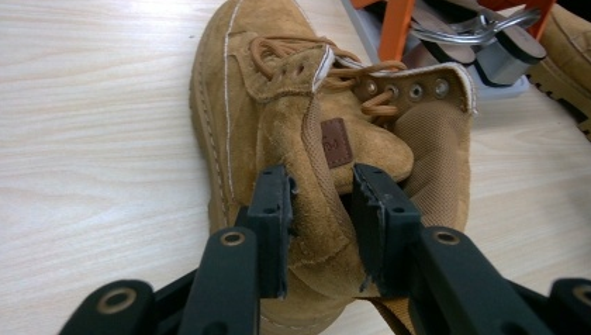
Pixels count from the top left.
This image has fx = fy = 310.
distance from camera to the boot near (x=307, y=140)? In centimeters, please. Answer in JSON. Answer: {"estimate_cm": 11.7}
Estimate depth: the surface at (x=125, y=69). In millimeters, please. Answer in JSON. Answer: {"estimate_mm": 252}
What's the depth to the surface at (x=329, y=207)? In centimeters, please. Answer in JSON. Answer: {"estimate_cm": 10.4}
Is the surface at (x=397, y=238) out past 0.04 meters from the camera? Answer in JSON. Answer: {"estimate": true}
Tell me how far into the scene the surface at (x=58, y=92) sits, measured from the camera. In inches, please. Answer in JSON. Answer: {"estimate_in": 8.9}
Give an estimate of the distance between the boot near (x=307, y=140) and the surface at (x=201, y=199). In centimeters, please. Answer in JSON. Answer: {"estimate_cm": 13.9}
